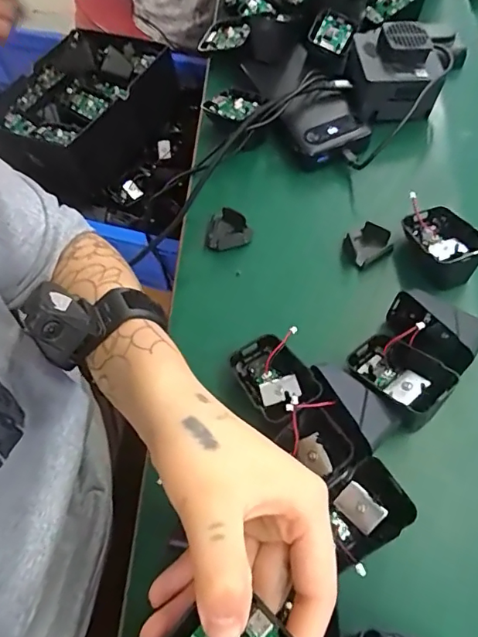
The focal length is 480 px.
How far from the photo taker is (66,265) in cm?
34.7

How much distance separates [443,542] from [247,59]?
0.486 metres

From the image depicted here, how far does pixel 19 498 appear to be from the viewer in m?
0.337

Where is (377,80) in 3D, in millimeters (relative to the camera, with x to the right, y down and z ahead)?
(129, -222, 444)

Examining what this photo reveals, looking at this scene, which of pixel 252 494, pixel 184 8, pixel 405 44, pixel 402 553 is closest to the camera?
pixel 252 494

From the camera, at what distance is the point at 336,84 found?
46.1cm

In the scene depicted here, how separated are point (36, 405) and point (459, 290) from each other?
0.342 meters

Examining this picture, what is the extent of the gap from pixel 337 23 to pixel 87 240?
356mm

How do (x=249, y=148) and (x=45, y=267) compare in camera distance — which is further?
(x=249, y=148)

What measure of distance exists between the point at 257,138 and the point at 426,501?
36.1cm

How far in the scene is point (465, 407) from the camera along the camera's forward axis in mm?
395

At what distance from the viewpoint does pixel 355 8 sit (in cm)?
50.5

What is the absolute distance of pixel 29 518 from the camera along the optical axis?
0.340m

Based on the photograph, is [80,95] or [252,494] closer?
[252,494]

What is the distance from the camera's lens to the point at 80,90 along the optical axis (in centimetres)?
68.1

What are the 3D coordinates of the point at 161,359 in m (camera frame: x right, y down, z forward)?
(-0.043, 0.023, 0.264)

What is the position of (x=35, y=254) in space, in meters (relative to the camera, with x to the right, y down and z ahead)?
(-0.141, -0.044, 0.331)

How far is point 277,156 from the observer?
1.508ft

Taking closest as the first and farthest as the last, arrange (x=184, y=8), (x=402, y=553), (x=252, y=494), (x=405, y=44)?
(x=252, y=494) < (x=402, y=553) < (x=405, y=44) < (x=184, y=8)

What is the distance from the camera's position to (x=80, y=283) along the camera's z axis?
33.0cm

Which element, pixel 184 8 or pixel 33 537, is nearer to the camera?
pixel 33 537

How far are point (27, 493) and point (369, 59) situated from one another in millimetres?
476

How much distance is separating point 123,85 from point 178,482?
667 mm
